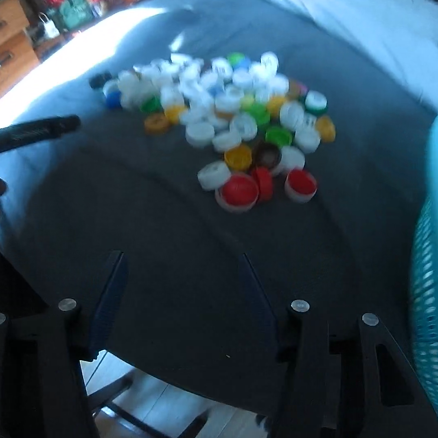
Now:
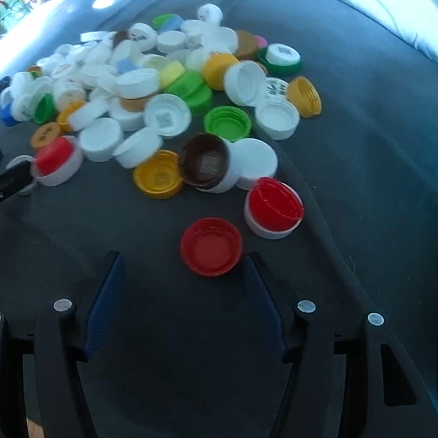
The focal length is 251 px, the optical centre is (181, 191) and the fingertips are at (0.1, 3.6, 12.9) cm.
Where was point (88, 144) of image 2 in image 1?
[192, 134]
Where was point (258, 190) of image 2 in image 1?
[293, 174]
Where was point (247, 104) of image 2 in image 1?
[291, 128]
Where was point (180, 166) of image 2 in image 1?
[252, 155]
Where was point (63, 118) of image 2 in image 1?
[170, 114]
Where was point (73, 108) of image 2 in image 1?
[176, 109]
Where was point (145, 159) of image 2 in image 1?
[231, 148]
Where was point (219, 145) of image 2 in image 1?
[275, 146]
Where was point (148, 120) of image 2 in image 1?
[231, 127]
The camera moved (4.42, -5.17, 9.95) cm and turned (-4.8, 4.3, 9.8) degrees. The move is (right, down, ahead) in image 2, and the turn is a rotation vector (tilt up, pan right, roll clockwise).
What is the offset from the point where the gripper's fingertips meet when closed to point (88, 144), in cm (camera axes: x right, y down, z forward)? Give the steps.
Same point in image 1: (192, 134)
Lens distortion: too large to triangulate
Depth: about 15.9 cm
Right of the camera: about -6.2 cm
Down from the camera: about -3.2 cm
Offset = (right, down, depth) - fingertips = (-6.2, -3.2, 15.9) - (0.1, 3.6, 12.9) = (-6.3, -6.8, 3.0) cm
Between the fingers? no
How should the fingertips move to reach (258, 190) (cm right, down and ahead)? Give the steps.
Same point in image 1: (293, 174)
Lens distortion: too large to triangulate
Depth: about 12.1 cm
Right of the camera: about 3.9 cm
Down from the camera: about -0.1 cm
Offset = (right, down, depth) - fingertips = (3.9, -0.1, 12.1) - (0.1, 3.6, 12.9) = (3.8, -3.7, -0.8) cm
Between the fingers? no
